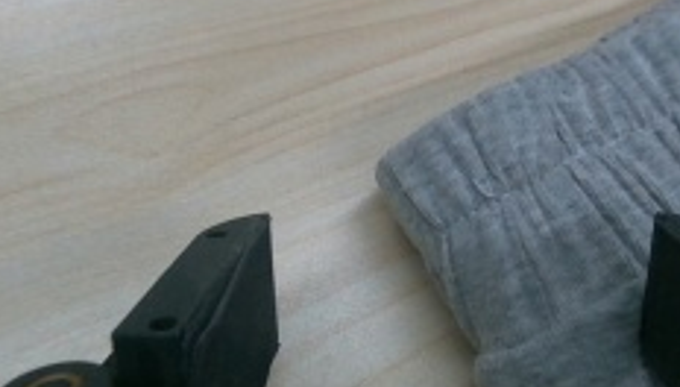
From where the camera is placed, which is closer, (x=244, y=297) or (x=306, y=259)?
(x=244, y=297)

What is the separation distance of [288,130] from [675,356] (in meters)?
0.09

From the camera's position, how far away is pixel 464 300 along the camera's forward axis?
10.5 cm

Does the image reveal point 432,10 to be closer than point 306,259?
No

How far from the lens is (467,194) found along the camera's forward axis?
4.24 inches

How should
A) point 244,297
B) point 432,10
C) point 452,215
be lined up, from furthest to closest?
point 432,10 > point 452,215 > point 244,297

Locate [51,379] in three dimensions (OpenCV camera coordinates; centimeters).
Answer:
(-3.0, 2.0, 7.0)

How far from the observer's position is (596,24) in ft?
0.57

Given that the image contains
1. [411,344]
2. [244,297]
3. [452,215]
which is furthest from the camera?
[411,344]

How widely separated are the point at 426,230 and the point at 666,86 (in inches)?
2.45

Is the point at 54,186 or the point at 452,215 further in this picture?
the point at 54,186

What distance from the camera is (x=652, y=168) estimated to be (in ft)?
0.37

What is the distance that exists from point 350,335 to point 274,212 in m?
0.03

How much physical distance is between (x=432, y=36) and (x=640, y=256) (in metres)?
0.09

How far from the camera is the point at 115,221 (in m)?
0.13

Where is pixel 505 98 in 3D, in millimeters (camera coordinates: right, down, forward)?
(30, -17, 114)

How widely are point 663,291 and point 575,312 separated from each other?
0.01 metres

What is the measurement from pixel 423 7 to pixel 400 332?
3.39 inches

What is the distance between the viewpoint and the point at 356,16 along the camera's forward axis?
0.16 m

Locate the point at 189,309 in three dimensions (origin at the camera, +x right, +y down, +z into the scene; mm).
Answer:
(-16, 13, 72)

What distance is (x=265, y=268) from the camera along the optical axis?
0.316ft

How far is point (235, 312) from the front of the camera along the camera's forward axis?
0.08m

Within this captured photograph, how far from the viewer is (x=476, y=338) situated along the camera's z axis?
10.7cm
